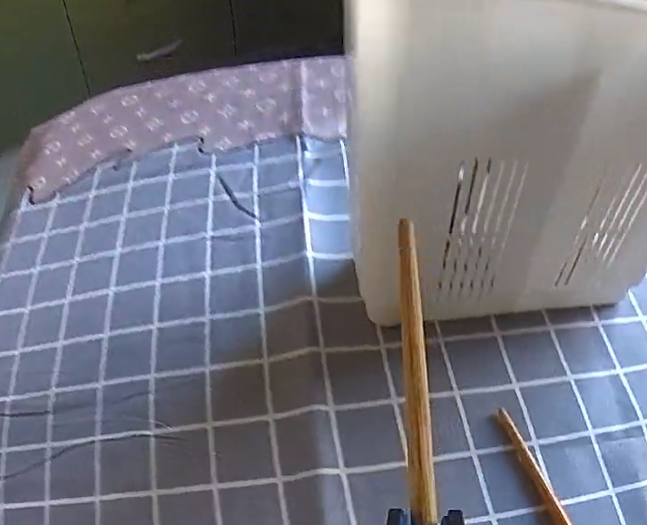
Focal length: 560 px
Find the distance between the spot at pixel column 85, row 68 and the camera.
It's roughly 151 cm from the lens.

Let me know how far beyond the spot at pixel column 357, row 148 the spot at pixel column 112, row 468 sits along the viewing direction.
Something like 3 cm.

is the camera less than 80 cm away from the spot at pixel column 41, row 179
yep

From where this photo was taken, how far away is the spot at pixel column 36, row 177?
Depth: 35 cm.

